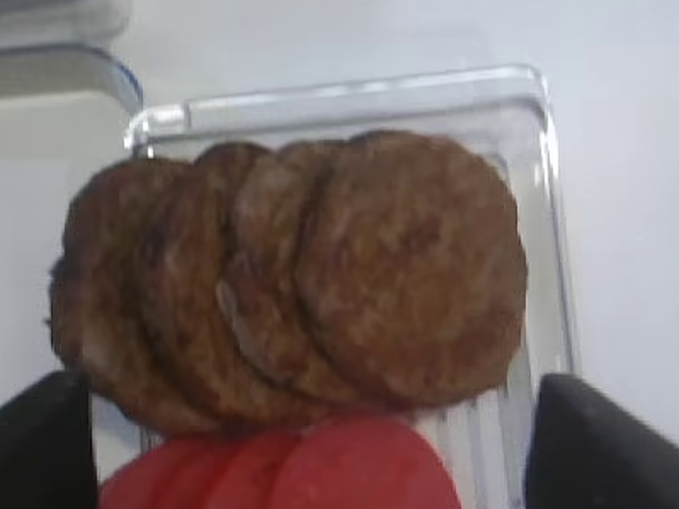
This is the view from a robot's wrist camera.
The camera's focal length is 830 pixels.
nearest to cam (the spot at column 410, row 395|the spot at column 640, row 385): The spot at column 410, row 395
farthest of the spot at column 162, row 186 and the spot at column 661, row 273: The spot at column 661, row 273
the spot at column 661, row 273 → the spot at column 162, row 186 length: 17.6 cm
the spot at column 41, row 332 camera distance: 30.5 cm
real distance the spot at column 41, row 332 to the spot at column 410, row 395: 14.4 cm
